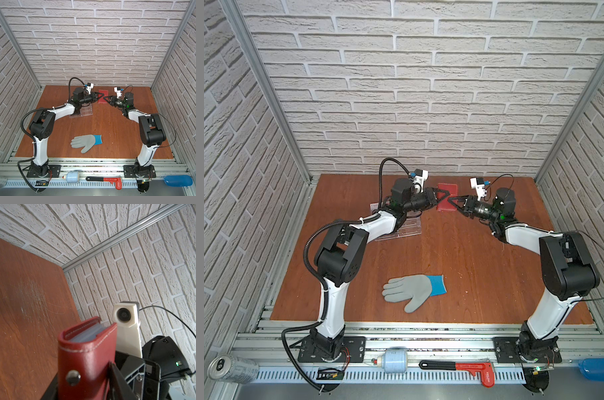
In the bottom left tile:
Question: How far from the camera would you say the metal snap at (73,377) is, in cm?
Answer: 5.6 centimetres.

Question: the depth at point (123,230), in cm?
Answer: 58.2 centimetres.

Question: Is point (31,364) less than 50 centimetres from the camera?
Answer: Yes.

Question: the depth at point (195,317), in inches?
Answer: 21.9 inches.

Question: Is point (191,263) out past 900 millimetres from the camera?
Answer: No.

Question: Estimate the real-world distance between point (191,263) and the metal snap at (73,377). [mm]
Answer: 688 millimetres.

